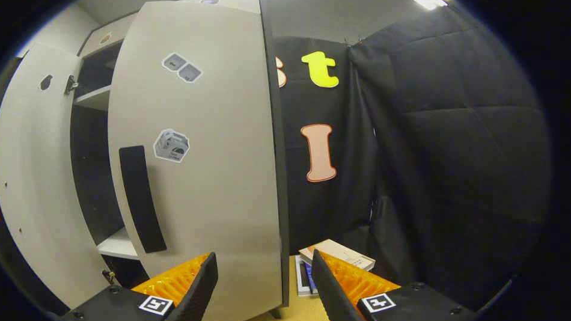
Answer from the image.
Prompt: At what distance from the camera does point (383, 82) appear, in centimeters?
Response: 76.6 centimeters.

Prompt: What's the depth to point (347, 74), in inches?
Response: 38.8 inches.

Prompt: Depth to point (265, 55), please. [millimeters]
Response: 299 millimeters.

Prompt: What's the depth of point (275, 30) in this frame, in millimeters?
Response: 896 millimeters.

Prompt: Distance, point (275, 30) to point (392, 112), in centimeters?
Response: 83.1 centimeters.

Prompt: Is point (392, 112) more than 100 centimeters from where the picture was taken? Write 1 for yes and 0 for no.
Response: 0

